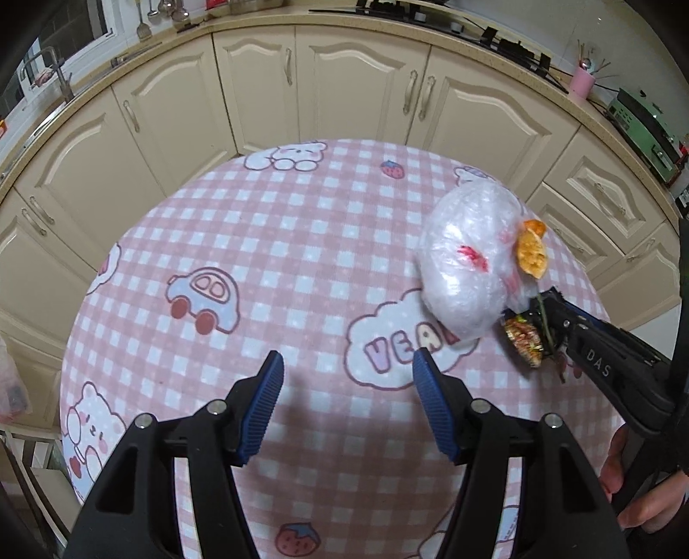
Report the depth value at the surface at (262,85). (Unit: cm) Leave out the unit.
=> 71.3
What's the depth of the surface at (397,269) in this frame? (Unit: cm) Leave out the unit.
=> 18.3
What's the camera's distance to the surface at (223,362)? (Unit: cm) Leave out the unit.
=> 14.9
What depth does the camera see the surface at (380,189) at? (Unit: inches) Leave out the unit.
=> 8.4
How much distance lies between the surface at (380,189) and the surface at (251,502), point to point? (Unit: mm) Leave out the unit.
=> 251
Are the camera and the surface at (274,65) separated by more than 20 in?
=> yes
